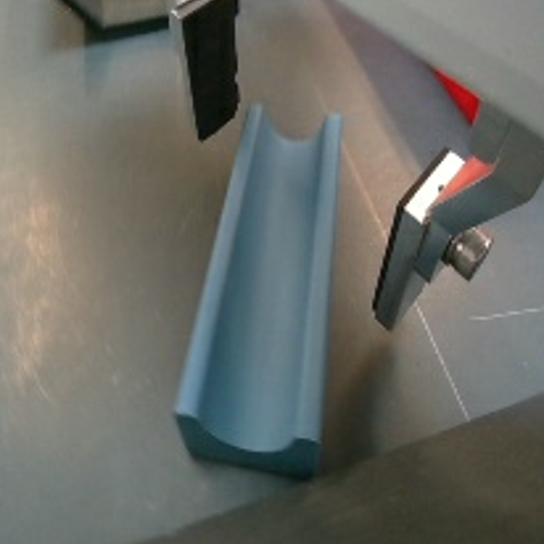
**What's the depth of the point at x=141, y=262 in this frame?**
approx. 15.8 centimetres

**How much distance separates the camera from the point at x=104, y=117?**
approx. 19.9 centimetres

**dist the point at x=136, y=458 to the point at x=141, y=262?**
approx. 5.7 centimetres

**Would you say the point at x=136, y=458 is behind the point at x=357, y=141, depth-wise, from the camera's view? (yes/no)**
no

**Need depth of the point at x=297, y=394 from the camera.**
approx. 11.2 centimetres

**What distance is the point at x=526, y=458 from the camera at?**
approx. 9.8 centimetres

